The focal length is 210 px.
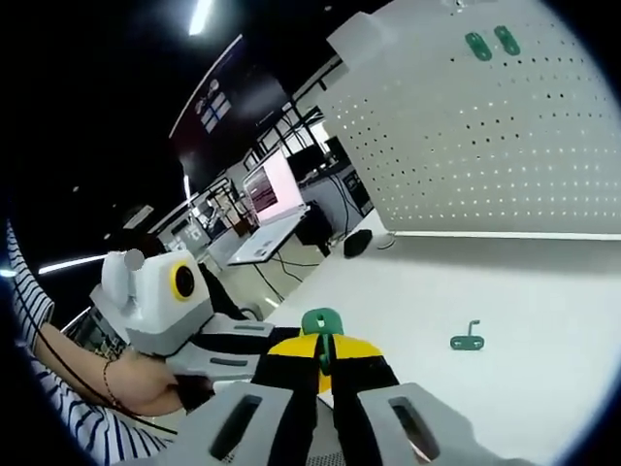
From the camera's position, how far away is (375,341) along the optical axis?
27.4 centimetres

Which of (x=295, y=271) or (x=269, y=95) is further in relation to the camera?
(x=295, y=271)

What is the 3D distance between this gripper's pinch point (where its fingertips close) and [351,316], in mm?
238

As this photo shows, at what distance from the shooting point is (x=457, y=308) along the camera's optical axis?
236mm

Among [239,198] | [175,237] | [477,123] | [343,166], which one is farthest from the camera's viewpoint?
[175,237]

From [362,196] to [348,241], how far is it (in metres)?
2.069

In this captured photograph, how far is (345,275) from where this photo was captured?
0.469 metres

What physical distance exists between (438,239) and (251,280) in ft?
10.293

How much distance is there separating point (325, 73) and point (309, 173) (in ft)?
7.128

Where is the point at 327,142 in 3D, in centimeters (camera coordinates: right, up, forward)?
(9.4, 201.9, 397.6)

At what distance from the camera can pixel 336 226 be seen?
2749mm

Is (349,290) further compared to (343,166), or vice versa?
(343,166)

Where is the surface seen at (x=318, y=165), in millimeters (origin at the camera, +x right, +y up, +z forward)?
(-64, 1114, 3000)

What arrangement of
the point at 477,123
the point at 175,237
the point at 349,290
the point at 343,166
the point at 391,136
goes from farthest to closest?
the point at 175,237 > the point at 343,166 > the point at 349,290 > the point at 391,136 > the point at 477,123

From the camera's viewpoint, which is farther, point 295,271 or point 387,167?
point 295,271

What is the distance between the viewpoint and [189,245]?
16.653 feet

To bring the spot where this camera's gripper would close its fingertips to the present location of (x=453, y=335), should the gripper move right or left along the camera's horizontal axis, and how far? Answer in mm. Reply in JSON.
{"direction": "right", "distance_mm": 160}

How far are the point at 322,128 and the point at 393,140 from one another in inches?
175.50

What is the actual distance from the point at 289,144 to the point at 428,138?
5.334 meters

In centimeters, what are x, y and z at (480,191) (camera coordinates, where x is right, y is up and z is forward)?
(26.5, 7.9, 26.4)

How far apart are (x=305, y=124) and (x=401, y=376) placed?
5.028m

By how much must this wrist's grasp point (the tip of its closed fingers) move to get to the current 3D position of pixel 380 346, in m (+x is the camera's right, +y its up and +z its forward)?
(0.073, -0.102, 0.135)

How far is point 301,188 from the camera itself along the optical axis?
9.165ft

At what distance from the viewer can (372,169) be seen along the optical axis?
41.4 cm

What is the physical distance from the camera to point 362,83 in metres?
0.283

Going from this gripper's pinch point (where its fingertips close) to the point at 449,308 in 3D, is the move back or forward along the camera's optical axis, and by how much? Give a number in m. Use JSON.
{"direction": "forward", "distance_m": 0.117}

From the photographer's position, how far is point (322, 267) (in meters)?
0.558
